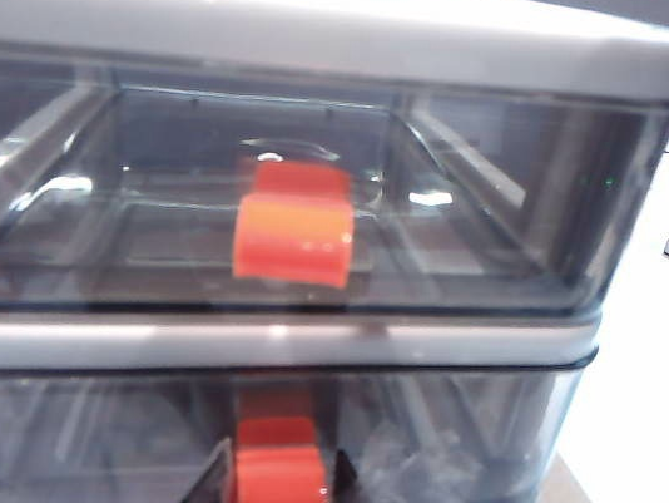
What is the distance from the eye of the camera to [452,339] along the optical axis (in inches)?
4.31

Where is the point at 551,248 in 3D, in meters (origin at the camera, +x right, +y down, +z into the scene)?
(0.044, -0.001, 0.114)

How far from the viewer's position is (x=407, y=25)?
0.260 ft

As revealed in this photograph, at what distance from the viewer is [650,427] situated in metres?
0.40

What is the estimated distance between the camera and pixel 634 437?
0.39m

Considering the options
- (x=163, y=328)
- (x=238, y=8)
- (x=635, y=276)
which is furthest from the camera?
(x=635, y=276)

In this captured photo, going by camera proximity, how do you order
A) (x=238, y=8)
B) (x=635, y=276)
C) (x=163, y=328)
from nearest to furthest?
(x=238, y=8) < (x=163, y=328) < (x=635, y=276)

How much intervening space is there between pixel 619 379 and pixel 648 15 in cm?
36.3

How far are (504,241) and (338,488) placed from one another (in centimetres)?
5.7

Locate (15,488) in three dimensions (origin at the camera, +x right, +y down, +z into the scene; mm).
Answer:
(-61, 45, 110)

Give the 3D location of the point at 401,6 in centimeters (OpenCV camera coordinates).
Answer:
(0.9, -3.4, 7.9)

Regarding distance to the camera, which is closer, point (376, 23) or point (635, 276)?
point (376, 23)

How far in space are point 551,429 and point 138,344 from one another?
91mm

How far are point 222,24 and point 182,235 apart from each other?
0.04m

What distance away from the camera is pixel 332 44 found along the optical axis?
3.12 inches

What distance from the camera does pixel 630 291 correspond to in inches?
23.44

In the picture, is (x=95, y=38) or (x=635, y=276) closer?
(x=95, y=38)

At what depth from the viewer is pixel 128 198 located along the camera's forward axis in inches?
3.94

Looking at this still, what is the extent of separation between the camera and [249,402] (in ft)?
0.35

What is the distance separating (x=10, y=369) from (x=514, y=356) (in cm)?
9.2

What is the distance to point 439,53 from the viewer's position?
8.2cm

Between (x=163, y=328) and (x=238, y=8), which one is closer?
(x=238, y=8)

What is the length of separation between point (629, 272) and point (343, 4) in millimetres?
655
